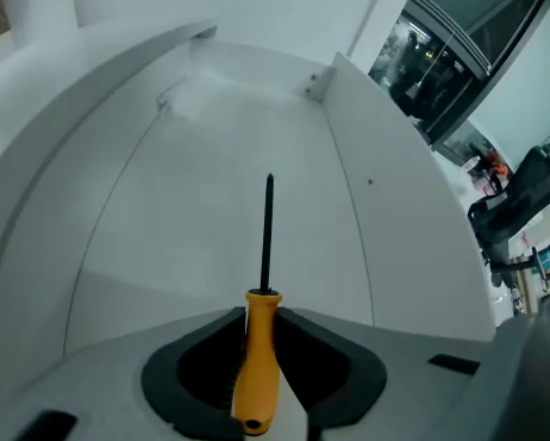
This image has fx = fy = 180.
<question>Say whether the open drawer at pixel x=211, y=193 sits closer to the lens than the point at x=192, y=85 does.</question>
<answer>yes</answer>
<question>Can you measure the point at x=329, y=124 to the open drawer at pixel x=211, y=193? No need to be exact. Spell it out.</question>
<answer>ten inches</answer>
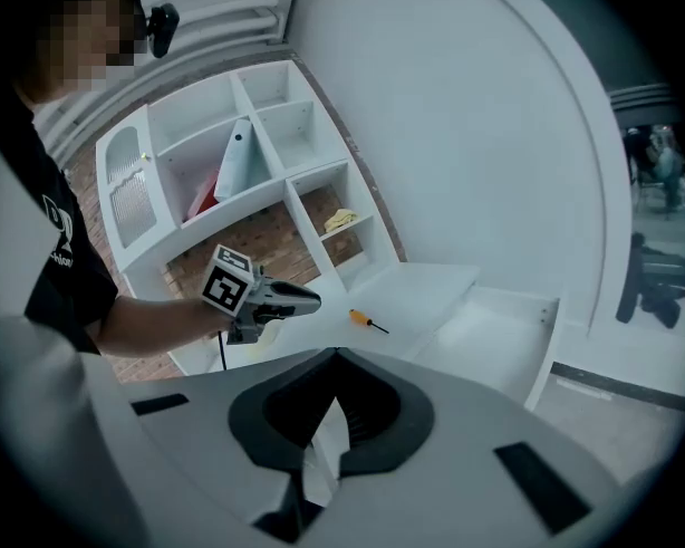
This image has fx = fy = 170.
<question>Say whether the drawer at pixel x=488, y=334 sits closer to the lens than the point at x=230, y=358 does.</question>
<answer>yes</answer>
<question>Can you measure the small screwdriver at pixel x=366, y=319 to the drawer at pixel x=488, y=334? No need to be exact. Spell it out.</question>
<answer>thirteen inches</answer>
